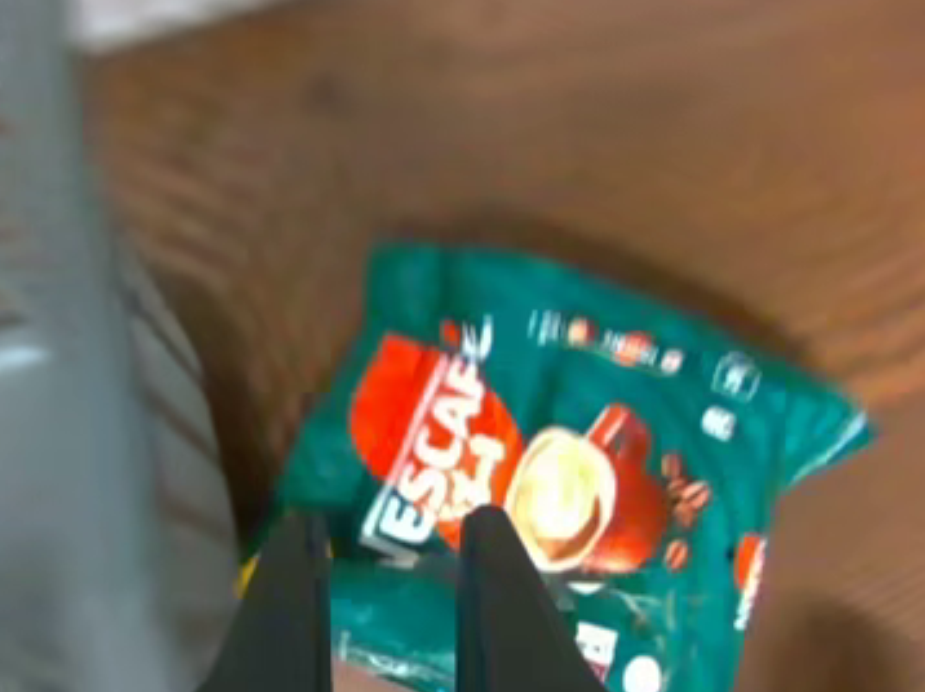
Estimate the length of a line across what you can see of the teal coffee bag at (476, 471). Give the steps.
Real size ≈ 20.6 cm
Opposite edges: (319, 405), (755, 589)
Size in pixels = √((755 − 319)² + (589 − 405)²) = 473 px
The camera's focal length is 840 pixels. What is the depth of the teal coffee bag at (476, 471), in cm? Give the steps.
Distance from the camera = focal length × real size / size in pixels = 840 × 20.6 / 473 = 36.6 cm
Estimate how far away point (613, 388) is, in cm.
36.0
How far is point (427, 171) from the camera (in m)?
0.48
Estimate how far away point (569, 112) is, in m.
0.49
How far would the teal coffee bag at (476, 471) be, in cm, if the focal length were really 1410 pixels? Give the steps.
Distance from the camera = focal length × real size / size in pixels = 1410 × 20.6 / 473 = 61.4 cm
